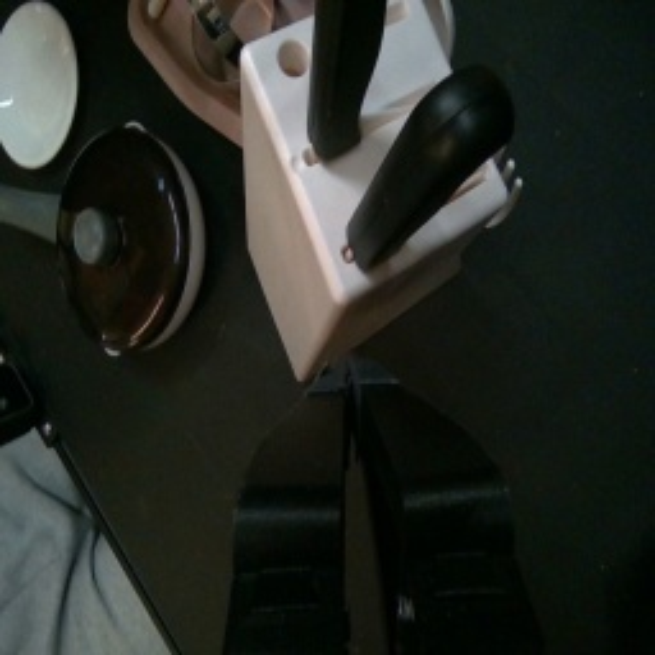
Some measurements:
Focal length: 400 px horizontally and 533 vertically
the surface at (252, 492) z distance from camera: 7 cm
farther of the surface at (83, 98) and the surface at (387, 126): The surface at (83, 98)
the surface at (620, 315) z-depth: 19 cm
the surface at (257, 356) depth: 26 cm
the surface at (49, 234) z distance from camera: 29 cm
